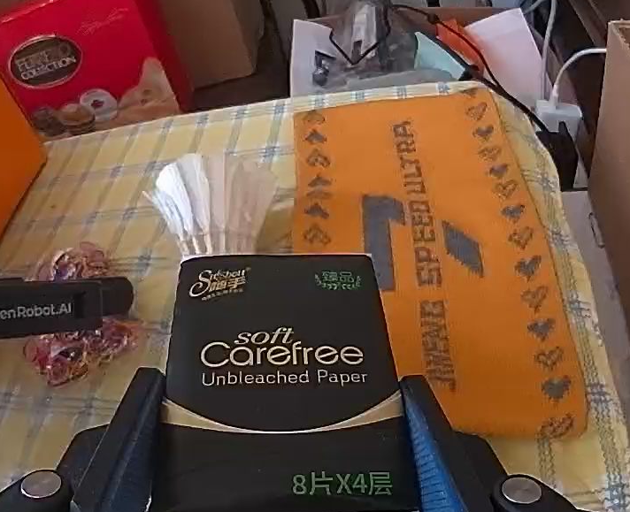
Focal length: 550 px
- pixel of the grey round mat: Not visible
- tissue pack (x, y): (285, 388)
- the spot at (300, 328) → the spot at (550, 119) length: 0.505 m
